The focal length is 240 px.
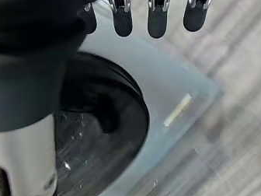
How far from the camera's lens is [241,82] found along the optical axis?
1.993 feet

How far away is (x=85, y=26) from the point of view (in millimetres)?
68

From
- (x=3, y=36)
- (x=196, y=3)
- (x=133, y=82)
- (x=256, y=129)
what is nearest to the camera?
(x=3, y=36)

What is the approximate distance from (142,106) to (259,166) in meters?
0.362

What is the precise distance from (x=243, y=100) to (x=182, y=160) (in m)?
0.224

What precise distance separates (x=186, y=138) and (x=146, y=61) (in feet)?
1.210

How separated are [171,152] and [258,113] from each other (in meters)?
0.250

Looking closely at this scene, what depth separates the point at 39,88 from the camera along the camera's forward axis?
6.4 cm

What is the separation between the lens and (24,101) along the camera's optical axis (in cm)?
6.4

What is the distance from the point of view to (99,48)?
29.7cm

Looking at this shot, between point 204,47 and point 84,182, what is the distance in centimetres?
48.1

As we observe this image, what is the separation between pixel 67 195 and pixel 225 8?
0.606m

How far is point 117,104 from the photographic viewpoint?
339 mm

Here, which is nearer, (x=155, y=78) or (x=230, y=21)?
(x=155, y=78)

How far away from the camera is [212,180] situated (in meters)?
0.612

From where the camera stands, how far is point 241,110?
0.597m

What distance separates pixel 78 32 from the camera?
0.064 m

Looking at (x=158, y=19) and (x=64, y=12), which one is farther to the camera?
(x=158, y=19)

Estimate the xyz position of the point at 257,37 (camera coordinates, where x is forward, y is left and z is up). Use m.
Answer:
(0.602, -0.315, 0.150)

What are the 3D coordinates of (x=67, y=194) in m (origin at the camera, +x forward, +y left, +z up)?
(0.444, 0.111, -0.172)

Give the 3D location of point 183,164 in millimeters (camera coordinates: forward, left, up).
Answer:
(666, -144, -179)

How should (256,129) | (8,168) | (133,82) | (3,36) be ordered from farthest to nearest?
(256,129) > (133,82) > (8,168) > (3,36)

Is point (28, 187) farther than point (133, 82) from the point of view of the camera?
No
